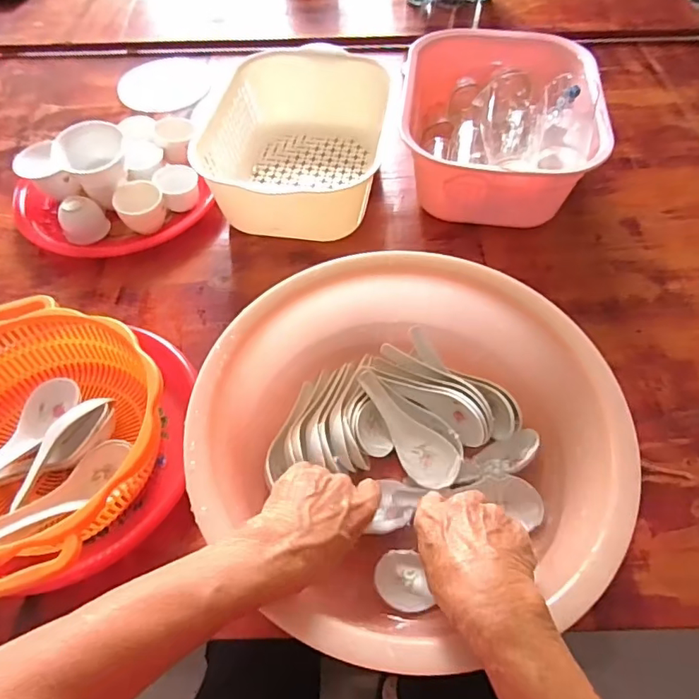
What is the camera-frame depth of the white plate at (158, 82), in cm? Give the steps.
Opposite edges: (117, 85), (211, 85)
Physical size across the line of sight ≈ 14.7 cm
Apparent size = 211 - 117 = 94 px
Focal length ≈ 520 px
Distance from the camera = focal length * physical size / apparent size = 520 * 14.7 / 94 = 81.3 cm
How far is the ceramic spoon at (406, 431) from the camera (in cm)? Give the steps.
Opposite edges: (359, 382), (459, 472)
Physical size across the line of sight ≈ 12.1 cm
Apparent size = sqrt((459 - 359)^2 + (472 - 382)^2) = 135 px
Distance from the camera = focal length * physical size / apparent size = 520 * 12.1 / 135 = 46.6 cm
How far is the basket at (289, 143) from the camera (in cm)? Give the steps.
Opposite edges: (189, 143), (383, 143)
Physical size across the line of sight ≈ 24.7 cm
Apparent size = 383 - 189 = 194 px
Distance from the camera = focal length * physical size / apparent size = 520 * 24.7 / 194 = 66.2 cm
